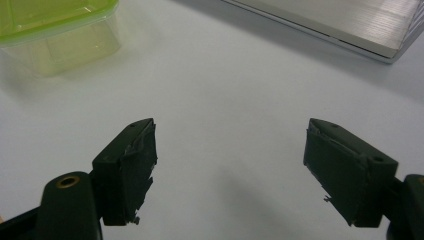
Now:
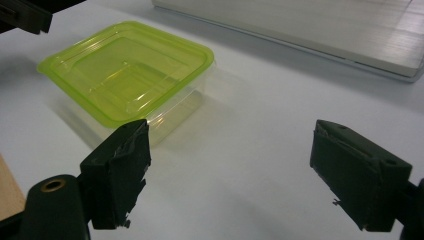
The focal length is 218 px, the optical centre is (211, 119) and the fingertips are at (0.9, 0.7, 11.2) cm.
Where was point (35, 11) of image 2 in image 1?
out of view
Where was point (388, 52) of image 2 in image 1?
[371, 32]
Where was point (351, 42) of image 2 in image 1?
[337, 19]
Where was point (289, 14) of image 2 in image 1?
out of view
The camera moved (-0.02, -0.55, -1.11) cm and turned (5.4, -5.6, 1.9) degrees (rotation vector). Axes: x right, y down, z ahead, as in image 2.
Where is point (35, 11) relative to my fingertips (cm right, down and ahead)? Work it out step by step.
In image 1: out of view, so can't triangulate
Estimated depth: about 23.2 cm
Right of the camera: about -18.9 cm
Down from the camera: about -11.6 cm
From the fingertips = (right, down, depth) - fingertips = (-18.9, -11.6, 23.2) - (0.9, 0.7, 11.2) = (-19.8, -12.3, 12.0) cm
Between the fingers? no
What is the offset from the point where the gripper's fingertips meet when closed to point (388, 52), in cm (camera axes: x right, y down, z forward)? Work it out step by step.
In image 1: (371, 32)
Lens distortion: small
Corrected for the turn = (371, 32) rotated by (-5.4, 5.6, -1.9) degrees = (397, 43)
Disparity in x = 397 - 388 = 9 px, too small to triangulate
Estimated depth: about 22.0 cm
Right of the camera: about 18.0 cm
Down from the camera: about -6.9 cm
From the fingertips = (right, down, depth) - fingertips = (18.0, -6.9, 22.0) - (0.9, 0.7, 11.2) = (17.1, -7.6, 10.8) cm
Between the fingers? no
